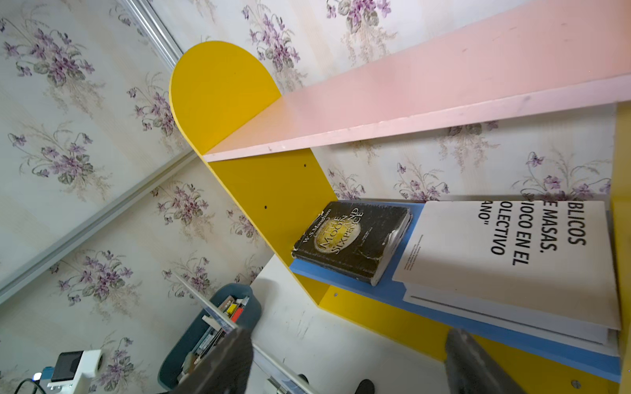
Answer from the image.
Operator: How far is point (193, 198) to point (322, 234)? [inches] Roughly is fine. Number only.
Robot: 17
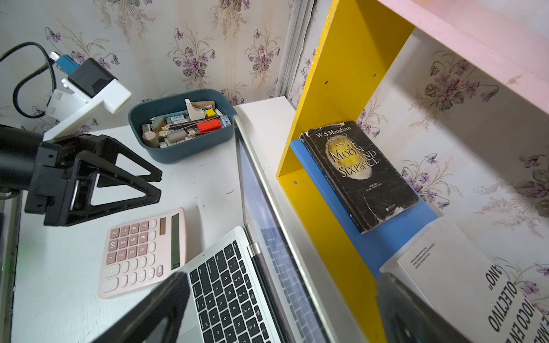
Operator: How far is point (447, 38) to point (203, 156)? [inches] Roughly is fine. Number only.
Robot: 20
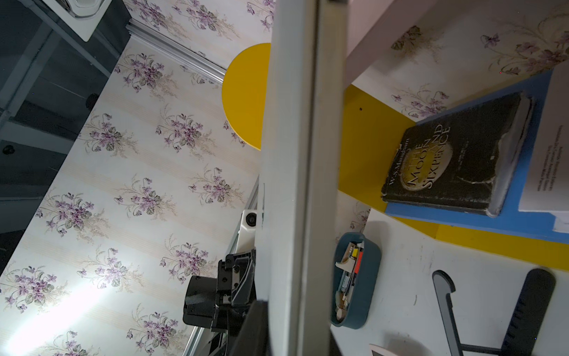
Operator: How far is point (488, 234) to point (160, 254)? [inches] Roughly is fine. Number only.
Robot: 32
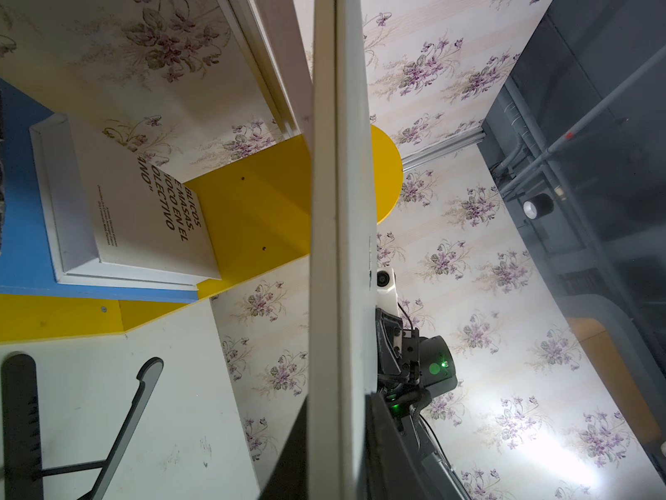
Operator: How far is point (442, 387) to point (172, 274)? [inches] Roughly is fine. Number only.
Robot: 16
